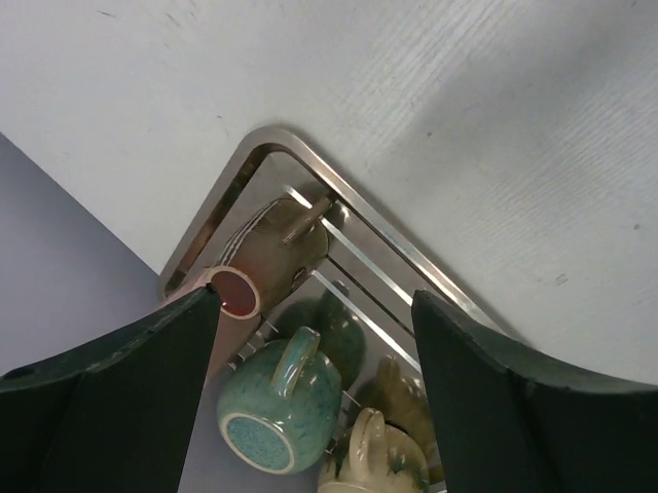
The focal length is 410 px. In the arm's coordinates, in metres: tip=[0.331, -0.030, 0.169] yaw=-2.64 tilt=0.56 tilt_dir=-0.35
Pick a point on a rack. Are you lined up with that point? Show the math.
Rack: pixel (269, 140)
Going straight down, the gripper lands at: (408, 182)
Error right in the picture ≈ -0.099 m
Error up in the picture ≈ 0.022 m
Picture right, in the arm's axes = (cos(yaw), sin(yaw)) = (cos(-2.64), sin(-2.64)) = (-0.877, -0.481)
Picture up, in the arm's axes = (-sin(yaw), cos(yaw)) = (0.481, -0.877)
Move = error right · picture right + error up · picture up = -0.099 · (-0.877, -0.481) + 0.022 · (0.481, -0.877) = (0.097, 0.028) m
Goal = tip + move = (0.331, -0.030) + (0.097, 0.028) = (0.428, -0.002) m
Distance to move = √(0.097² + 0.028²) = 0.101 m
Lined up (within 0.02 m)? 0.101 ≥ 0.02, so no
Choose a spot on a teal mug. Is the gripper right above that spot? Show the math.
Teal mug: pixel (278, 406)
Going straight down, the gripper lands at: (408, 182)
Error right in the picture ≈ -0.069 m
Error up in the picture ≈ -0.170 m
Picture right, in the arm's axes = (cos(yaw), sin(yaw)) = (cos(-2.64), sin(-2.64)) = (-0.877, -0.481)
Picture up, in the arm's axes = (-sin(yaw), cos(yaw)) = (0.481, -0.877)
Move = error right · picture right + error up · picture up = -0.069 · (-0.877, -0.481) + (-0.170) · (0.481, -0.877) = (-0.021, 0.182) m
Goal = tip + move = (0.331, -0.030) + (-0.021, 0.182) = (0.310, 0.152) m
Distance to move = √((-0.021)² + 0.182²) = 0.183 m
Lined up (within 0.02 m)? 0.183 ≥ 0.02, so no
